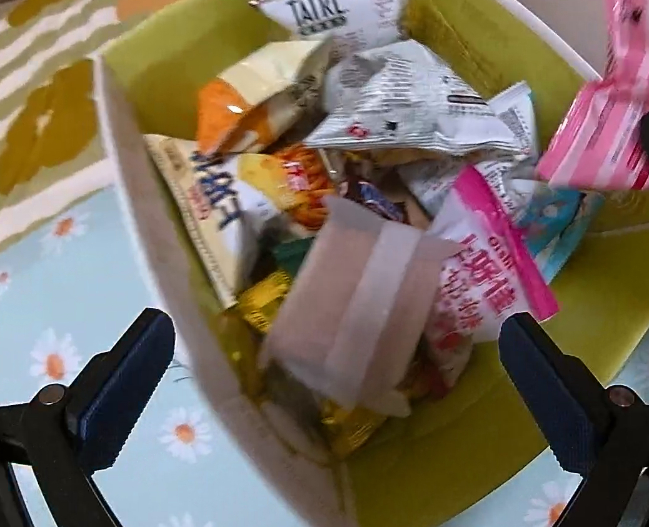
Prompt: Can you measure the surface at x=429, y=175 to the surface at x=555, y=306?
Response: The segment joining the surface at x=429, y=175 and the surface at x=555, y=306 has a length of 12.0 centimetres.

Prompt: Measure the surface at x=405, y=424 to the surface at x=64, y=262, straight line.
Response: A straight line from the surface at x=405, y=424 to the surface at x=64, y=262 would be 30.3 centimetres long.

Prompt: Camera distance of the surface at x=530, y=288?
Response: The surface at x=530, y=288 appears at a camera distance of 19.8 centimetres.

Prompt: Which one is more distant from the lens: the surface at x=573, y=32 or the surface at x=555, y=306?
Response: Depth comparison of the surface at x=573, y=32 and the surface at x=555, y=306: the farther is the surface at x=573, y=32.

